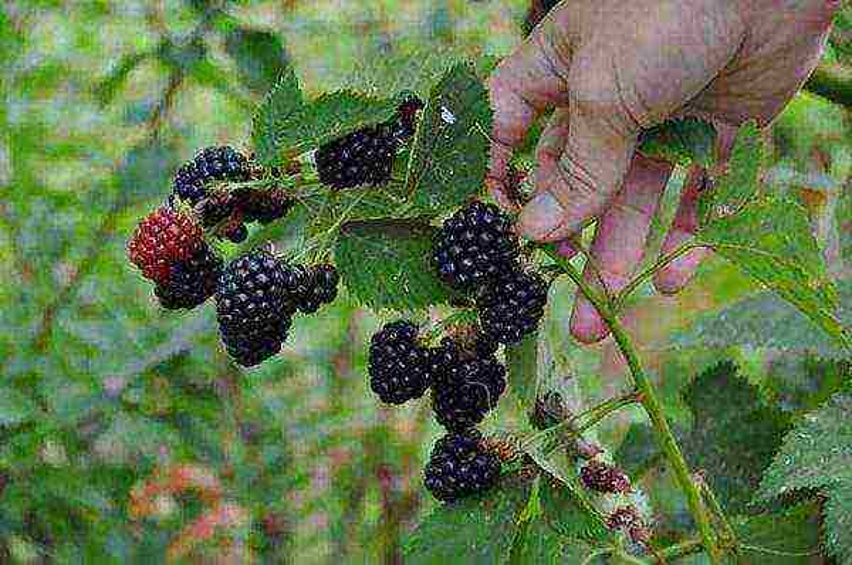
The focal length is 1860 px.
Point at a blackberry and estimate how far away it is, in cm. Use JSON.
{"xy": [253, 307], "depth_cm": 41.7}
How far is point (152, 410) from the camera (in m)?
0.623
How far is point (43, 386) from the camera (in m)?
0.612
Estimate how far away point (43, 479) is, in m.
0.622
